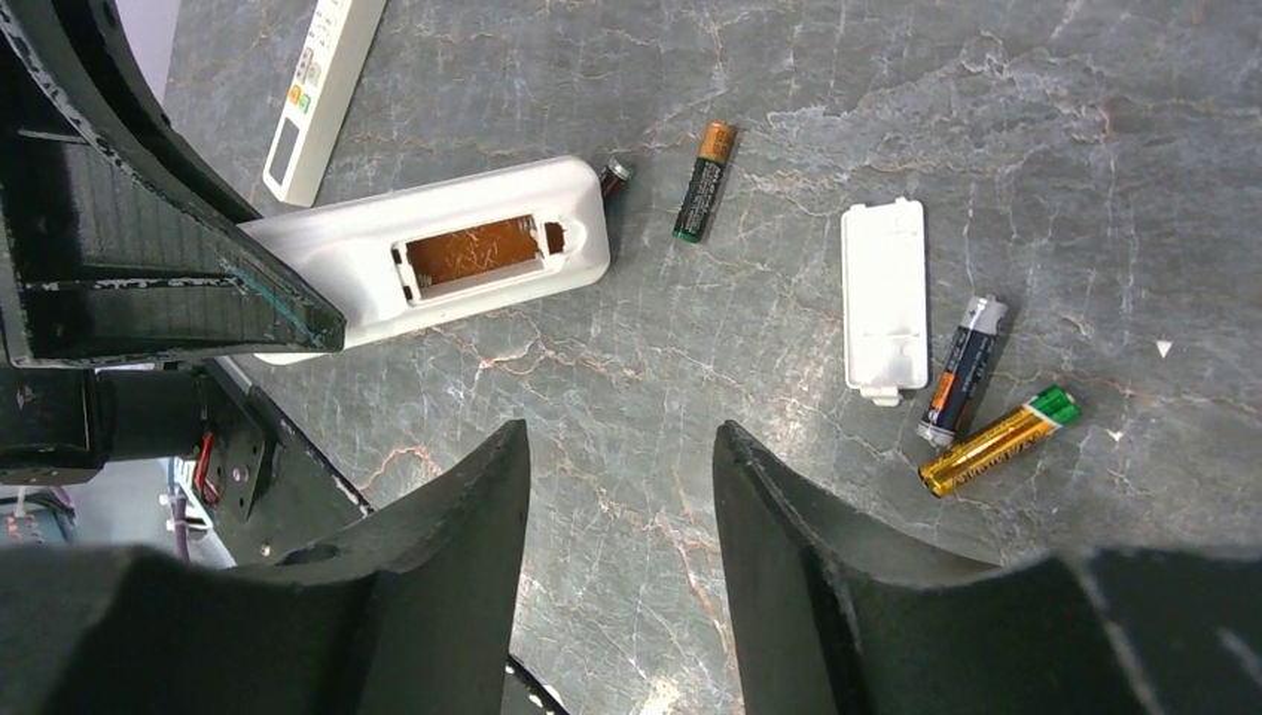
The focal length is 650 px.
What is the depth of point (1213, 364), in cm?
15.1
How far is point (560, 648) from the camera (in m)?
0.269
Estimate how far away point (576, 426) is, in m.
0.267
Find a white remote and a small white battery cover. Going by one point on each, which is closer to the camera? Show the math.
White remote: at (304, 163), depth ≈ 37.9 cm
Small white battery cover: at (883, 230), depth ≈ 19.6 cm
Comparison: 19.6 < 37.9
Closer: small white battery cover
